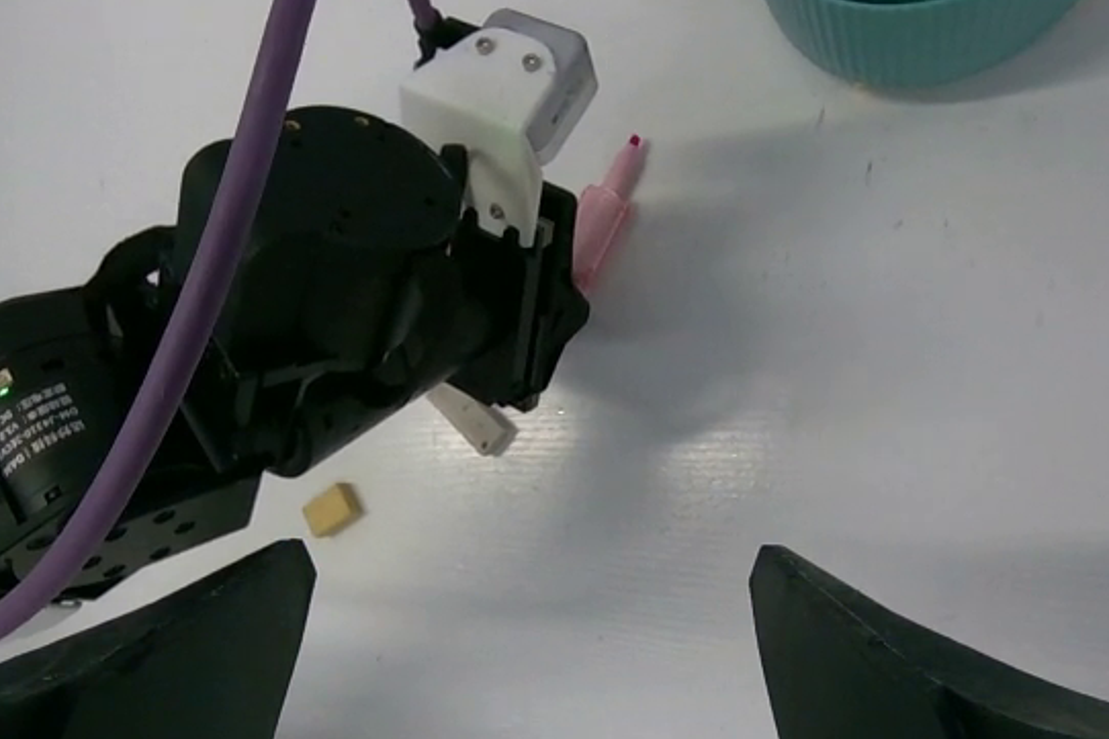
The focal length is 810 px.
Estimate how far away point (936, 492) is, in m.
0.365
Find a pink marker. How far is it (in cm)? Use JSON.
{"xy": [606, 203], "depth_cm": 41.9}
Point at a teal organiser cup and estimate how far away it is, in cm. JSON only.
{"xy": [878, 29], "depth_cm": 30.0}
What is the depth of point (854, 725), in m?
0.100
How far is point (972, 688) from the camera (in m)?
0.082
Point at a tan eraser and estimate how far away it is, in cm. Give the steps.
Position in the image: (338, 506)
Edges: (309, 526), (357, 494)
Span in pixels = sqrt((357 - 309)^2 + (526 - 494)^2) = 58 px
Physical span ≈ 3.7 cm
Depth = focal length * physical span / span in pixels = 810 * 3.7 / 58 = 51.7 cm
